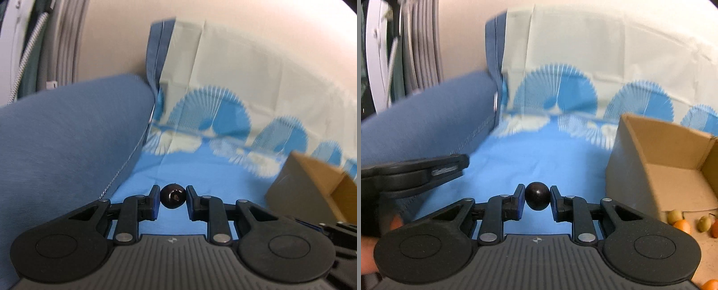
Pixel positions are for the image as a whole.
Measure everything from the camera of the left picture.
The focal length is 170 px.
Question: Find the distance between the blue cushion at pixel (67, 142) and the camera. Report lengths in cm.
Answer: about 14.5 cm

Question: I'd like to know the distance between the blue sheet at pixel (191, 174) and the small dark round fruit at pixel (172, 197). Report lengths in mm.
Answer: about 245 mm

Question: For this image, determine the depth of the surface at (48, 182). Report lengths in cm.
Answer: about 11.0 cm

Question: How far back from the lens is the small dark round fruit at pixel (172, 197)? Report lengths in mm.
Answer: about 133 mm

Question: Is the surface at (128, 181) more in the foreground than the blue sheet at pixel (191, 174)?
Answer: yes

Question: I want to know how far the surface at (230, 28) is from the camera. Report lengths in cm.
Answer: about 43.4 cm

